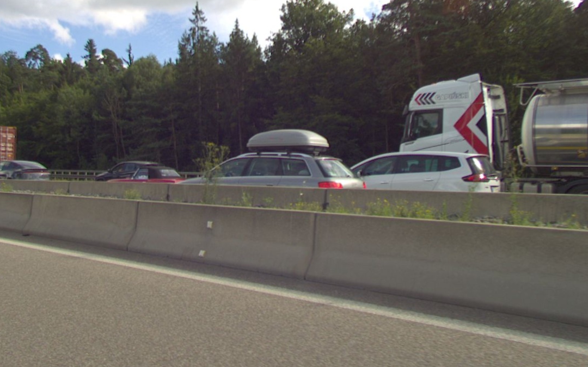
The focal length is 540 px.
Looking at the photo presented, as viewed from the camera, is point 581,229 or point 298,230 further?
point 298,230

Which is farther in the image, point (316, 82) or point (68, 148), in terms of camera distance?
point (68, 148)

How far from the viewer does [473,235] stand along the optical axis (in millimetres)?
5854

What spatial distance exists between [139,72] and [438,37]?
138ft

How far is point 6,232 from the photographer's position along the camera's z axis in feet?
35.7

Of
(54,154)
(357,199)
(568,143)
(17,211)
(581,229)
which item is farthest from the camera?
(54,154)

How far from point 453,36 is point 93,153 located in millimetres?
51652

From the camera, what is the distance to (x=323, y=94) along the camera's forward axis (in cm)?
4985

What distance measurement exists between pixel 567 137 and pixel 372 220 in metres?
10.3

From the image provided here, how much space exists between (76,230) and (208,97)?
5763 centimetres

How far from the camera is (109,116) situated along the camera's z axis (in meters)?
76.6

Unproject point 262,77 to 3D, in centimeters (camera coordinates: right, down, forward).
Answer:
(-419, -1324, 6909)

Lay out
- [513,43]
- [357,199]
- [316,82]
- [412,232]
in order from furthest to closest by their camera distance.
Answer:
1. [316,82]
2. [513,43]
3. [357,199]
4. [412,232]

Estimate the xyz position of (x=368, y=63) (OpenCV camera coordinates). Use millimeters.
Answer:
(7662, -12198, 57413)

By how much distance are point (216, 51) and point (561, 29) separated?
38.8 m

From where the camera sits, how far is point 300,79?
58972 millimetres

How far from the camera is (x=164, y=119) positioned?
227ft

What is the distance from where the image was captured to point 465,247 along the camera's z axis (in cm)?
589

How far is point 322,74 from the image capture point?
53442mm

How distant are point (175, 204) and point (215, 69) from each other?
62.2m

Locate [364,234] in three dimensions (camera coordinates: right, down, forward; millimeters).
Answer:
(791, 560, 6481)

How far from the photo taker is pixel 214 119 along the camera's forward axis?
62.5 m
